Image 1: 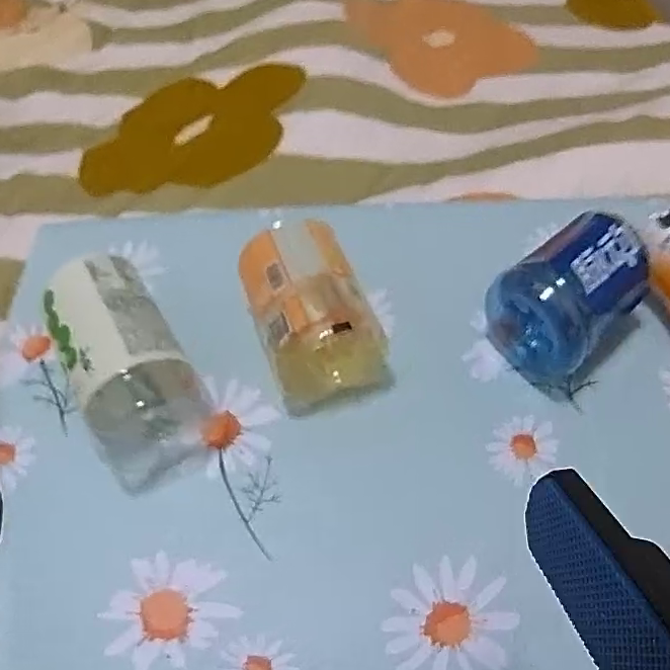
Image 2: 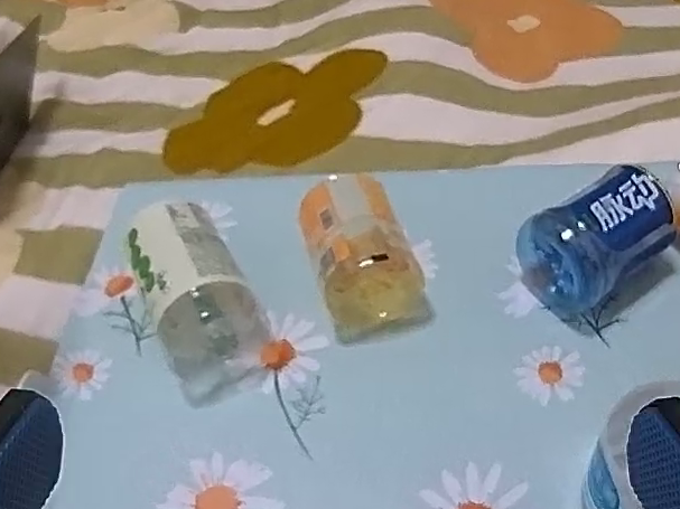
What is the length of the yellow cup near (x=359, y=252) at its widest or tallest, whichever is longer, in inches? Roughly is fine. About 4 inches.
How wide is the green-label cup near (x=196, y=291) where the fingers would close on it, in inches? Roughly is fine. About 2 inches.
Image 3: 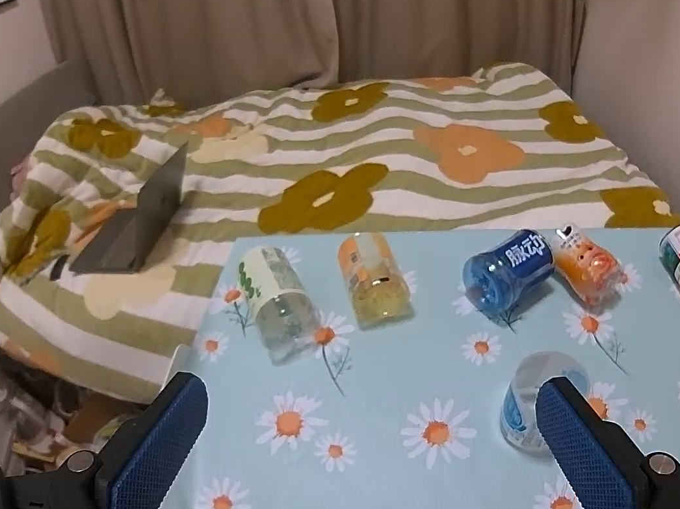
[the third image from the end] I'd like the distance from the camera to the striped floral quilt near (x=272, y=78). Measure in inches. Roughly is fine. About 31 inches.
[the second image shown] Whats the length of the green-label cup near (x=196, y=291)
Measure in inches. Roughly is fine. About 5 inches.
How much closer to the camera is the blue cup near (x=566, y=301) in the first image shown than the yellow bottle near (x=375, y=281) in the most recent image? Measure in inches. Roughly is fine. 4 inches.
